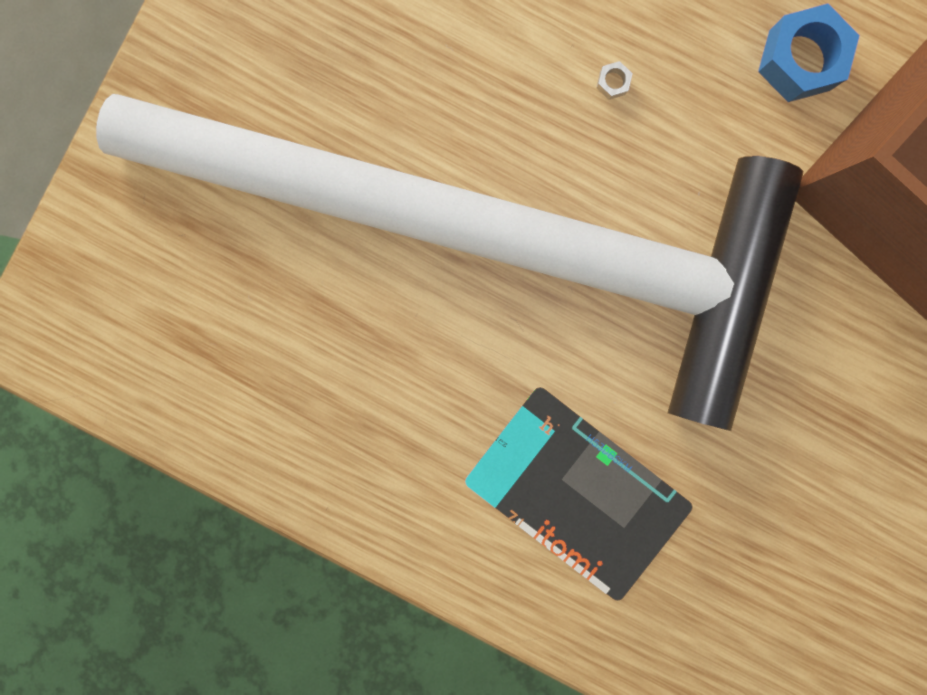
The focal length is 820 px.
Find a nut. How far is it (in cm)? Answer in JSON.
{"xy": [618, 71], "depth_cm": 35.0}
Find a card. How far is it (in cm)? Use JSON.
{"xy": [578, 493], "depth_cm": 35.7}
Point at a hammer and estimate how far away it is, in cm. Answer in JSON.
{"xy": [510, 232], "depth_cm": 33.0}
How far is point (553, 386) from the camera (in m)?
0.357
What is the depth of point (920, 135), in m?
0.352
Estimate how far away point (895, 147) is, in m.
0.280
